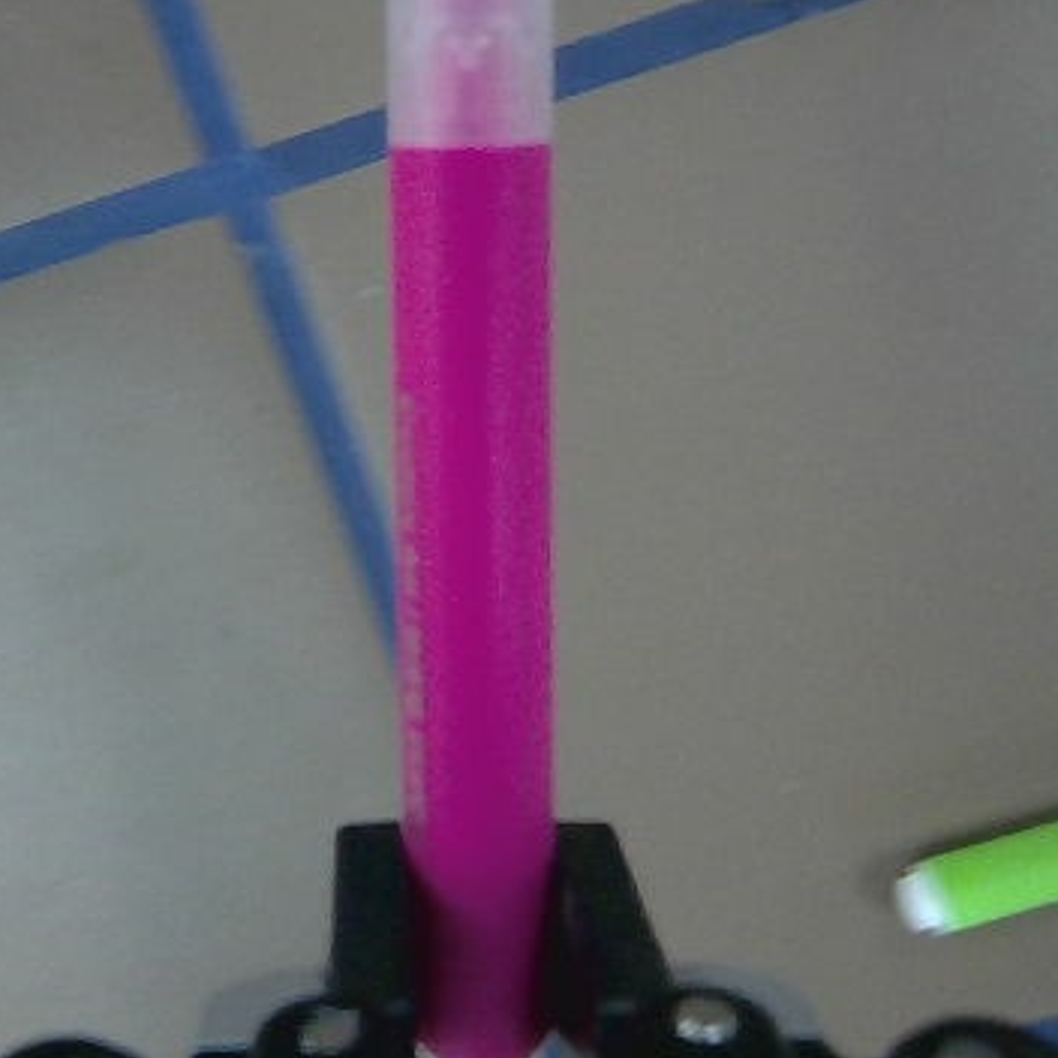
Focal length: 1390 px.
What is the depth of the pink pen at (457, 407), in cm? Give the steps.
Real size ≈ 1.4 cm
Opposite edges: (398, 407), (548, 407)
Apparent size = 548 − 398 = 150 px
Depth = focal length × real size ÷ apparent size = 1390 × 1.4 ÷ 150 = 13.0 cm
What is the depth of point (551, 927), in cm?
14.5
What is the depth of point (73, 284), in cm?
28.6
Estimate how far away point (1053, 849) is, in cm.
29.8
